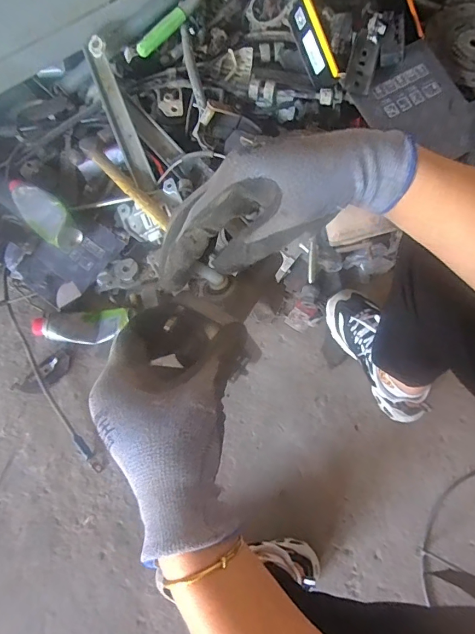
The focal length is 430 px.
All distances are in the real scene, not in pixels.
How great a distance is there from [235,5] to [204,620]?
1.107 metres

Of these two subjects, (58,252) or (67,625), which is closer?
(67,625)

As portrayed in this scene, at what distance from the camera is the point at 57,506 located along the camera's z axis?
2.523ft

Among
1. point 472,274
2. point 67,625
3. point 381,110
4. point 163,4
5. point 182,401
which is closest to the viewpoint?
point 182,401

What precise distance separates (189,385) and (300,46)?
85.3 cm

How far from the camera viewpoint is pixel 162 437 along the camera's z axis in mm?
237

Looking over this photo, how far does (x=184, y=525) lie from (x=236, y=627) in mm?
57

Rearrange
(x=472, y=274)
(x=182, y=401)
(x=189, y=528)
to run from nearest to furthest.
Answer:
(x=189, y=528) → (x=182, y=401) → (x=472, y=274)

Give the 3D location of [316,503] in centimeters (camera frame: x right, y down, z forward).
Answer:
(14.1, 33.3, 76.0)

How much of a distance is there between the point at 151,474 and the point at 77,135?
2.975 feet

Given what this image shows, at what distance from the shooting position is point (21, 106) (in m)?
0.972

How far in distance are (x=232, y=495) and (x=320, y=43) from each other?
0.851 meters

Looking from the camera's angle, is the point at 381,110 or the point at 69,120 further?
the point at 69,120

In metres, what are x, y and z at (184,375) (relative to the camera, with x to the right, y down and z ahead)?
(-0.033, 0.036, 0.263)

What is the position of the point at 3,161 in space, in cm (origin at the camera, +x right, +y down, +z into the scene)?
(-51.6, -34.2, 93.5)

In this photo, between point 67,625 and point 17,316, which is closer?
point 67,625

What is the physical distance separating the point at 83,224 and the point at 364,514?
767 millimetres

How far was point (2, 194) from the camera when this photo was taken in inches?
35.63

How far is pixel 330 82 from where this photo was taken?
2.726ft

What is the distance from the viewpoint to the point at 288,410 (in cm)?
80.7

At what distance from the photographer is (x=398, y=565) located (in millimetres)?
721

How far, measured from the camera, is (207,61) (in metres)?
0.893

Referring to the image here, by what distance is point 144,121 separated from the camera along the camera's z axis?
875mm
